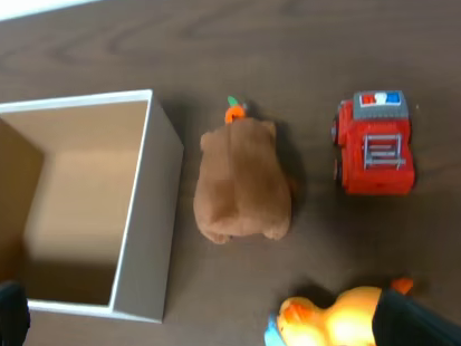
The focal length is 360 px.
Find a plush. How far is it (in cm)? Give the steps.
Location: (241, 199)
Edges: (237, 120), (244, 235)
Apparent size = √((244 - 237)² + (235 - 120)²) = 115 px
Actual size ≈ 9.7 cm
Depth = focal length · actual size / apparent size = 360 · 9.7 / 115 = 30.4 cm
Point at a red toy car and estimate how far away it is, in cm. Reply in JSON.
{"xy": [371, 124], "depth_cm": 28.9}
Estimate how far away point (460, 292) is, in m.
0.282
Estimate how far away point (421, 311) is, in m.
0.079
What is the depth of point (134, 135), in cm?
37.9
